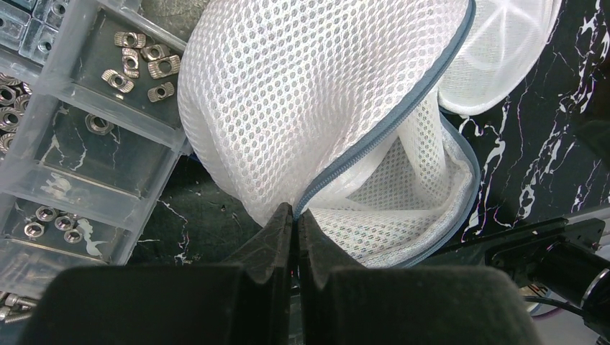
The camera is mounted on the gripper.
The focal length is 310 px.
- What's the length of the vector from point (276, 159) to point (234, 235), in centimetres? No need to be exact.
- Roughly 12cm.
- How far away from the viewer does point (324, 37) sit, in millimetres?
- Roughly 131mm from the viewpoint.
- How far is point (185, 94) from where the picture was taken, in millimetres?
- 139mm or so.
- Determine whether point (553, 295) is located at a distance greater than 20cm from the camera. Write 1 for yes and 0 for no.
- 1
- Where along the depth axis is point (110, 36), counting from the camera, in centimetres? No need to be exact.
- I'd say 17cm.
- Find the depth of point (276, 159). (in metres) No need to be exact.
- Looks like 0.14m.
